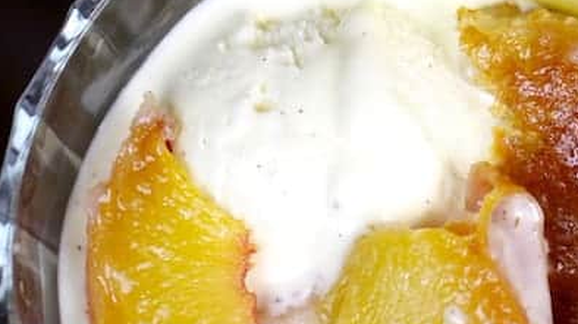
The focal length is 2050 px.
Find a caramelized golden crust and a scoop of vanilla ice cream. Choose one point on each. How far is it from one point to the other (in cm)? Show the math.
Caramelized golden crust: pixel (575, 145), depth ~ 22.6 cm
Scoop of vanilla ice cream: pixel (326, 137), depth ~ 22.5 cm
Difference across the image ~ 2.7 cm
Depth difference = 22.6 - 22.5 = 0.1 cm
Total distance = sqrt(difference across the image**2 + depth difference**2) = sqrt(2.7**2 + 0.1**2) = 2.7 cm
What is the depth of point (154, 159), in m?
0.223
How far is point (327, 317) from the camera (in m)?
0.221
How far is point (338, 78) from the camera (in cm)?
22.7
